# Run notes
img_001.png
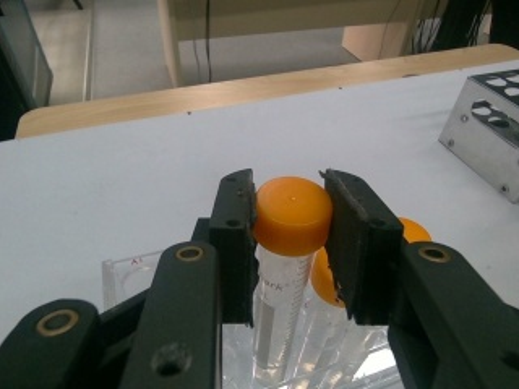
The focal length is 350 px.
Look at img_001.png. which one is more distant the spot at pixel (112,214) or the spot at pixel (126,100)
The spot at pixel (126,100)
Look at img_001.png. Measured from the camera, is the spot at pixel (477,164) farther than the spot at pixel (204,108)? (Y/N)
N
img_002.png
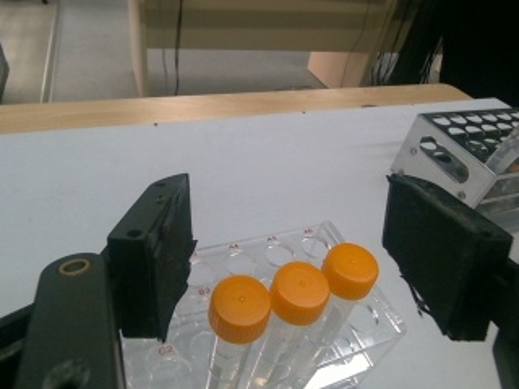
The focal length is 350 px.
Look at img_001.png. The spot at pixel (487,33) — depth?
Approx. 1.410 meters
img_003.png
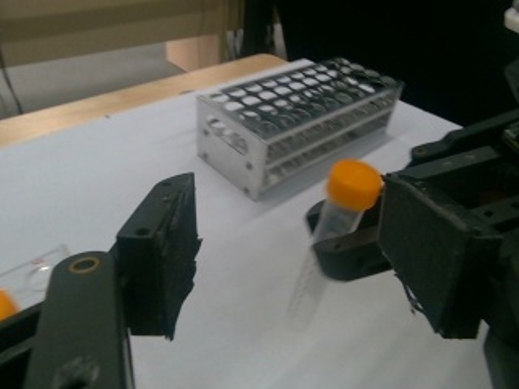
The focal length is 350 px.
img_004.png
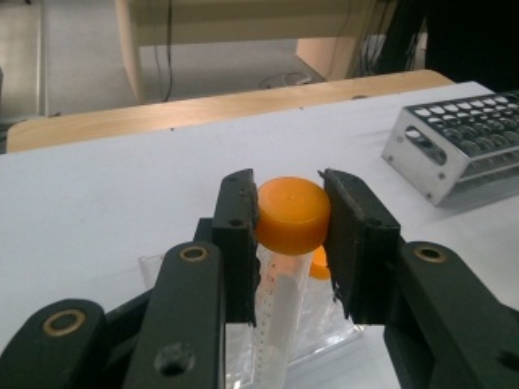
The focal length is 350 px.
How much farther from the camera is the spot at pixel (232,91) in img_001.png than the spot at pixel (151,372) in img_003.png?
0.259 meters
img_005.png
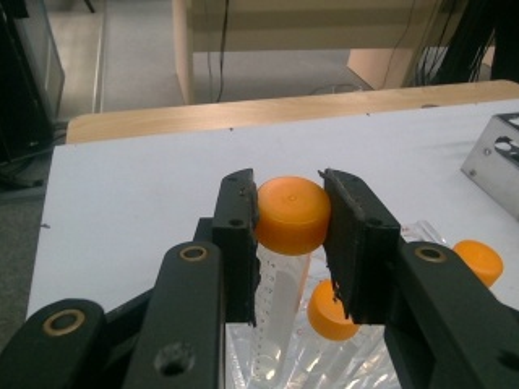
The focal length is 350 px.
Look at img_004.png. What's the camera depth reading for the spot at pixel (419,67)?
Approx. 1.618 meters
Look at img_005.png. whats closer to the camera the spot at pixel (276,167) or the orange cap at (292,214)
The orange cap at (292,214)
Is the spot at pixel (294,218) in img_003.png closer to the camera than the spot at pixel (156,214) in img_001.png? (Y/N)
N
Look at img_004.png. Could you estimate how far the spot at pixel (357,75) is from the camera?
Approx. 1.961 meters
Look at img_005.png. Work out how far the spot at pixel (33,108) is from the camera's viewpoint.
Approx. 1.256 meters
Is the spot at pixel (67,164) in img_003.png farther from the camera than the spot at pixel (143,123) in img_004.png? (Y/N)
N
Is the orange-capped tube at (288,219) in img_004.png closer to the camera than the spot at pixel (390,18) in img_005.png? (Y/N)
Y
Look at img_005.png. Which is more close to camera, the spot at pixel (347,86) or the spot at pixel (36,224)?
The spot at pixel (36,224)
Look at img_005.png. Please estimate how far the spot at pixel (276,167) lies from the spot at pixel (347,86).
Approx. 1.924 meters
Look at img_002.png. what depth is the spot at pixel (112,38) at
Approx. 2.337 meters
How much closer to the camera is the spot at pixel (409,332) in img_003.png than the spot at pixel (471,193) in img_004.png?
0.168 meters
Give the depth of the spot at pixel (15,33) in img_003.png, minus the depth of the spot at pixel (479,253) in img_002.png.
1.152 meters
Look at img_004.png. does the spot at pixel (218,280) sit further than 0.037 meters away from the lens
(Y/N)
Y
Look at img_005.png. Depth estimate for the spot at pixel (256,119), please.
Approx. 0.492 meters
